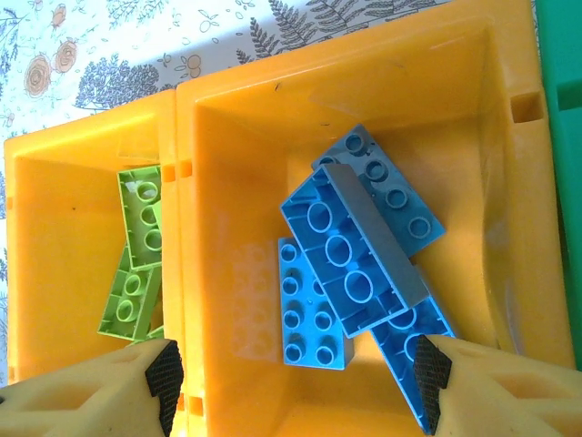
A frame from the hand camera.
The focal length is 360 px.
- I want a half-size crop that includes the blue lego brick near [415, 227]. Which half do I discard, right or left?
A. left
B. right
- A.
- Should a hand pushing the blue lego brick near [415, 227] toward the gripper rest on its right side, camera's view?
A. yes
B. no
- A.
